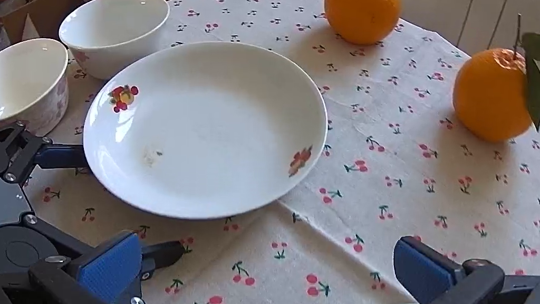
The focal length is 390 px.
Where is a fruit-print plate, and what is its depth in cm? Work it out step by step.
Location: (204, 130)
Edges: (83, 130), (326, 130)
Span in the image = 326 - 83 = 243 px
Real span ~ 17.7 cm
Distance from the camera = focal length * real span / span in the image = 390 * 17.7 / 243 = 28.4 cm
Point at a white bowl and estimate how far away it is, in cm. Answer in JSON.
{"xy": [113, 30], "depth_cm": 37.8}
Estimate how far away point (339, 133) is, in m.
0.315
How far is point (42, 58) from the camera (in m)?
0.319
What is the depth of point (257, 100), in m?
0.333
